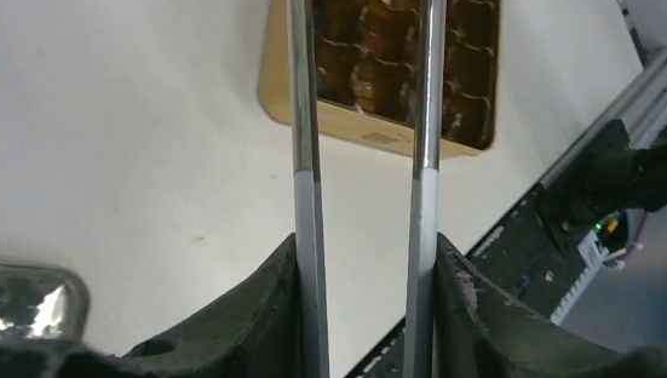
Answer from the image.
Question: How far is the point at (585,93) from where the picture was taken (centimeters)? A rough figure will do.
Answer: It's about 59 cm away.

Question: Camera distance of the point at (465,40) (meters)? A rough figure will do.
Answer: Approximately 0.41 m.

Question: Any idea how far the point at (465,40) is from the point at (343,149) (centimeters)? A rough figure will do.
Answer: 13 cm

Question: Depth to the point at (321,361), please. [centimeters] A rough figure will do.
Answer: Roughly 12 cm.

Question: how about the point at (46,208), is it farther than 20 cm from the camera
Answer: yes

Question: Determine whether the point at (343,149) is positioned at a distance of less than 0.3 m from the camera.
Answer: no

